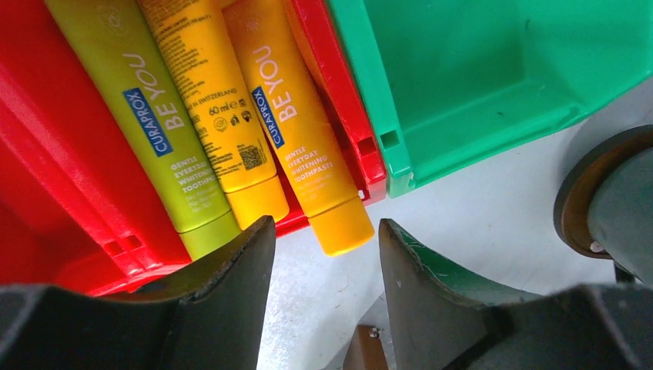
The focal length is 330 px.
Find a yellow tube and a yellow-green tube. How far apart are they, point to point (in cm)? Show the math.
Yellow tube: pixel (275, 72), depth ≈ 16.2 cm
Yellow-green tube: pixel (102, 25), depth ≈ 14.6 cm
Offset in the image plane ≈ 7.6 cm
Depth offset = 16.2 - 14.6 = 1.6 cm
Distance = √(offset in the image plane² + depth offset²) = √(7.6² + 1.6²) = 7.8 cm
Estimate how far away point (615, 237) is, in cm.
20.2
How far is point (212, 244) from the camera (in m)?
0.167
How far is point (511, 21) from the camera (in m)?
0.193
